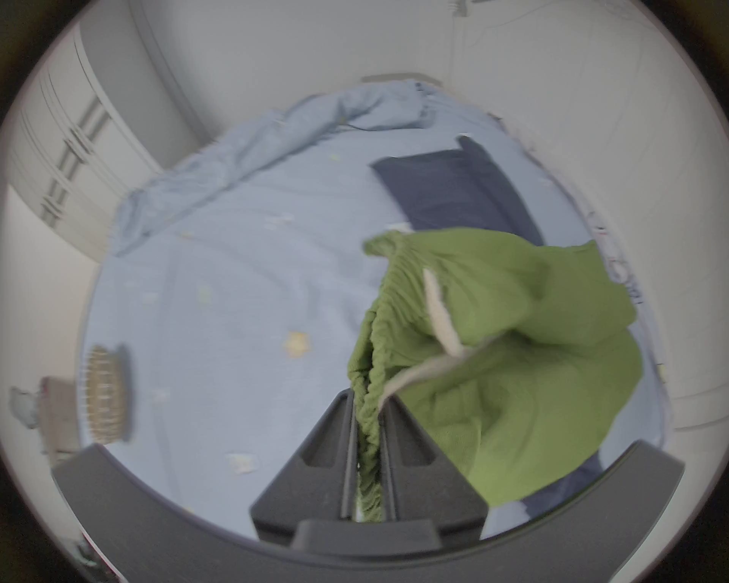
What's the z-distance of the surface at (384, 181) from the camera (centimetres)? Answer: about 33.3 centimetres
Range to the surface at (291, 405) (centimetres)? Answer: about 21.9 centimetres
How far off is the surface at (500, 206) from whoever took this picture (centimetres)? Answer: about 28.3 centimetres
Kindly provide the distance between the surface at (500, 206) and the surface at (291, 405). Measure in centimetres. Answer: about 44.4 centimetres
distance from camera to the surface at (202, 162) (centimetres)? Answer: about 45.9 centimetres
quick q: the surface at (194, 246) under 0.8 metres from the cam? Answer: yes
